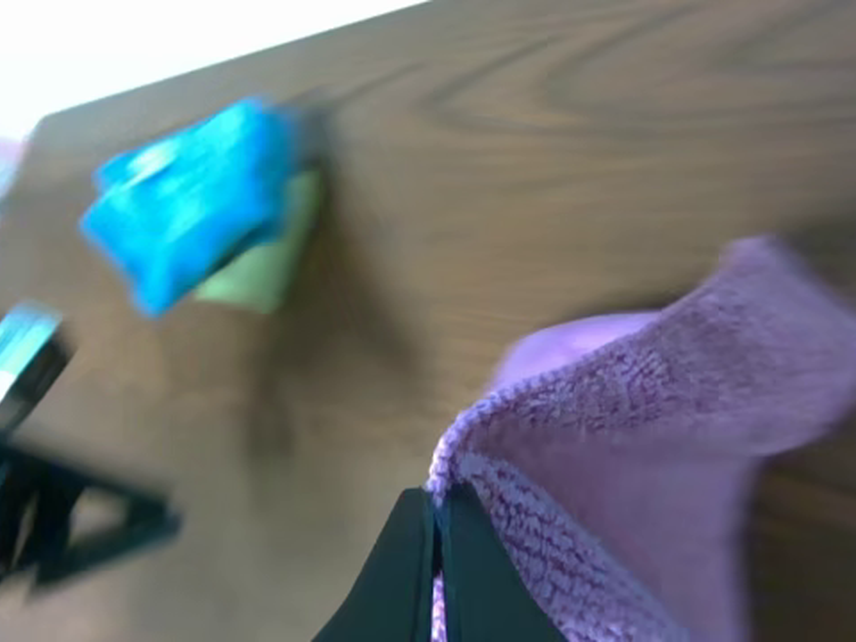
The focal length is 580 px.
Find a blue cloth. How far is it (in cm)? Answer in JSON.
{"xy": [186, 207], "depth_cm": 43.1}
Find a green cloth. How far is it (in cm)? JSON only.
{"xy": [248, 284], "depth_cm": 43.1}
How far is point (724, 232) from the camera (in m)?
0.290
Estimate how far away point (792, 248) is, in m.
0.272
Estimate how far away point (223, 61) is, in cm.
60.8
